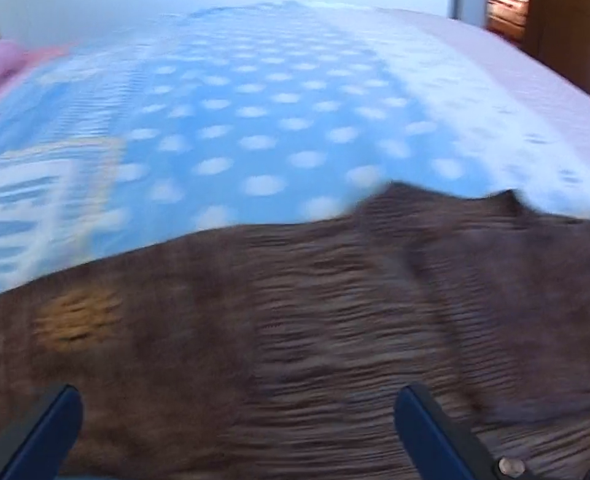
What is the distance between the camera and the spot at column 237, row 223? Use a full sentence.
Relative to the camera, the spot at column 237, row 223 sits at a depth of 27.7 centimeters.
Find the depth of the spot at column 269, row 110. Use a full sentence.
The camera is separated from the spot at column 269, row 110 by 41.7 centimeters.
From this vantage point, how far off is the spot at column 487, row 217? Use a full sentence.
The image puts the spot at column 487, row 217 at a depth of 27.4 centimeters.
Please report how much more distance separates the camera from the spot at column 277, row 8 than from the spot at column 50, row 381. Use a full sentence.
The range offset of the spot at column 277, row 8 beyond the spot at column 50, row 381 is 81.9 centimeters.
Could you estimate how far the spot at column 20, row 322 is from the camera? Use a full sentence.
Measured from the camera, the spot at column 20, row 322 is 19.5 centimeters away.
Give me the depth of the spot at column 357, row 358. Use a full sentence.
The distance between the lens and the spot at column 357, row 358 is 19.0 centimeters.
